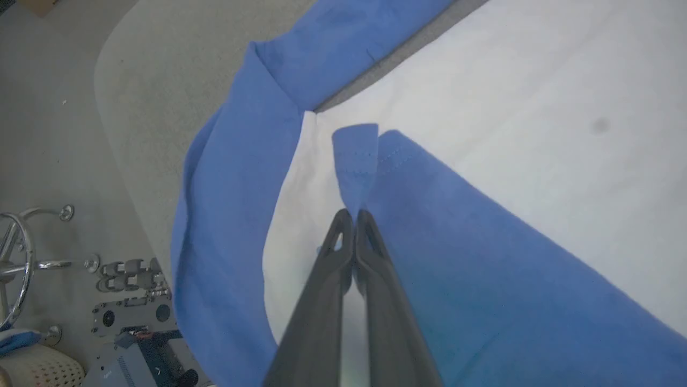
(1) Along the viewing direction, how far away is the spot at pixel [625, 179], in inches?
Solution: 4.3 inches
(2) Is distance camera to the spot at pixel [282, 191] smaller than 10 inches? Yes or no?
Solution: yes
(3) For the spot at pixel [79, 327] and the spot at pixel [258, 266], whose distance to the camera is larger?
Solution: the spot at pixel [79, 327]
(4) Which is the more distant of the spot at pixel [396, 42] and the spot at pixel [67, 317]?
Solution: the spot at pixel [67, 317]
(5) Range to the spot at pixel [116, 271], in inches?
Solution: 15.2 inches
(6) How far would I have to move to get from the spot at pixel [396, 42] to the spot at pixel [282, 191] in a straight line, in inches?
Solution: 4.4 inches
